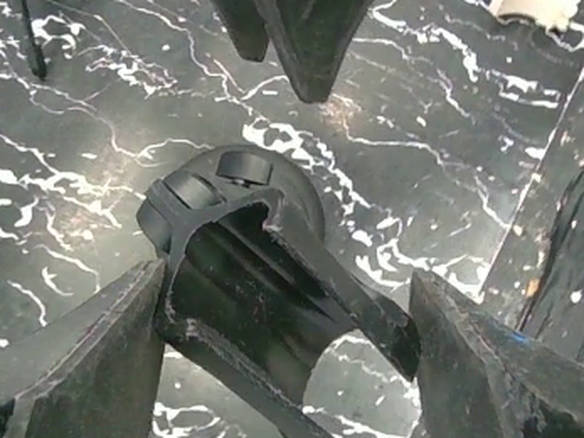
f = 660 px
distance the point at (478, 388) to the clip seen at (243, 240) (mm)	70
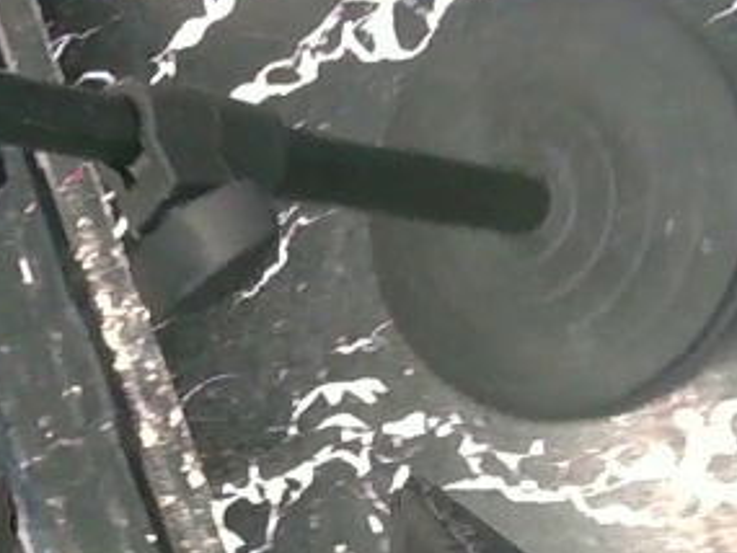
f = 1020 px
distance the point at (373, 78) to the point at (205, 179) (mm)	160
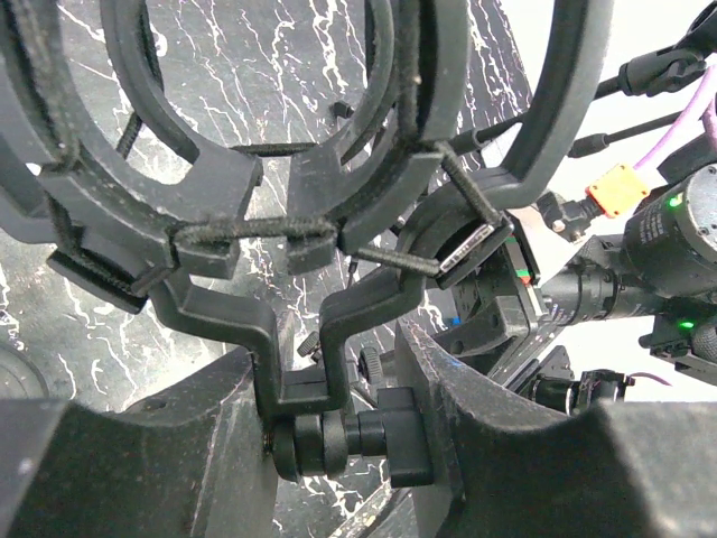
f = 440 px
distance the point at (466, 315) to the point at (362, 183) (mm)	247
